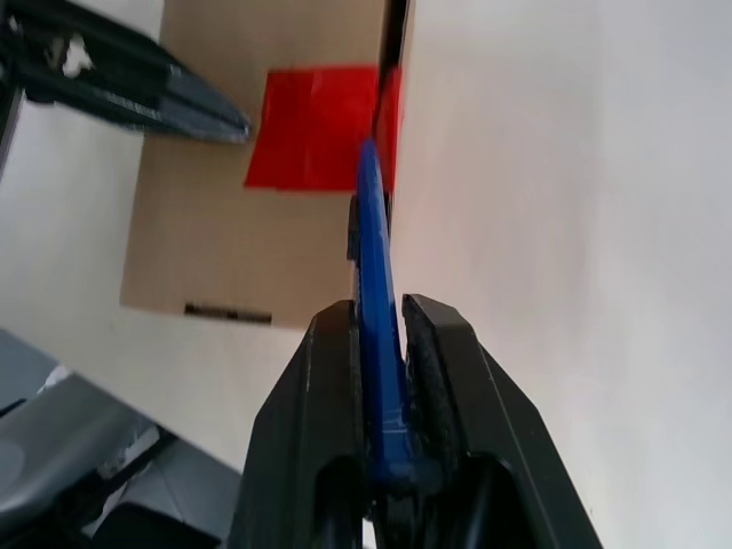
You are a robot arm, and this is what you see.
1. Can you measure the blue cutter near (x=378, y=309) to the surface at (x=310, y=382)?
0.023 metres
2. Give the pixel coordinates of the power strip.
I can't spot any power strip.
